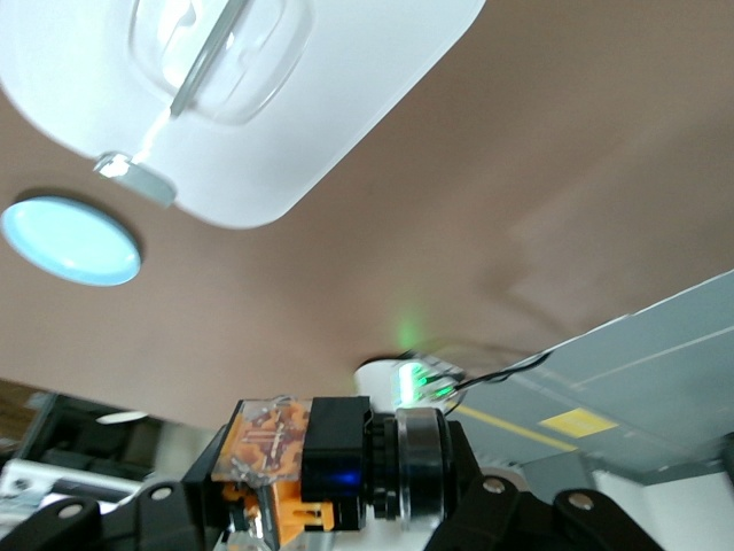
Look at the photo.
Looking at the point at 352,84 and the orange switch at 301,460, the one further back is the point at 352,84.
